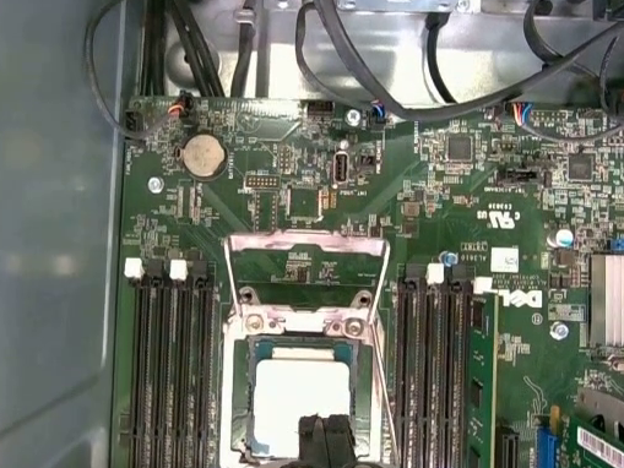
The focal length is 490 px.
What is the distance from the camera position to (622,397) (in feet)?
0.62

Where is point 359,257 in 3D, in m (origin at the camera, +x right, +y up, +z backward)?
(0.022, -0.011, -0.232)

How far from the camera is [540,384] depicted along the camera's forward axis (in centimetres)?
23.2

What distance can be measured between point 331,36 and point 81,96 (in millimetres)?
103

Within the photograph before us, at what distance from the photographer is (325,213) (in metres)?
0.23

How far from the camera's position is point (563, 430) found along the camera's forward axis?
0.21 metres

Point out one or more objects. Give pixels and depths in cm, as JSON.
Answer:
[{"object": "cpu", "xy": [299, 386], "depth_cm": 22.1}, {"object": "green motherboard", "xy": [481, 181], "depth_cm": 23.6}]

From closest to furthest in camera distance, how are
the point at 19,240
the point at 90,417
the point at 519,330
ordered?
the point at 19,240
the point at 90,417
the point at 519,330

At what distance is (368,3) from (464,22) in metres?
0.11

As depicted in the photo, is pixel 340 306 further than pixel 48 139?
Yes

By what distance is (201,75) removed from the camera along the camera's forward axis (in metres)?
0.24

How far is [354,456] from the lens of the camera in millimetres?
125

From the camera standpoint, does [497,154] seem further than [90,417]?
Yes

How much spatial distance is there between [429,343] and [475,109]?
112mm

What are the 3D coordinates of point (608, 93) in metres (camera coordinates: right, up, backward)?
(0.142, 0.067, -0.235)

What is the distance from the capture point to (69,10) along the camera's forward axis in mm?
182

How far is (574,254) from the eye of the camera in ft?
0.76

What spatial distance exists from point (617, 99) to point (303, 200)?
6.16 inches
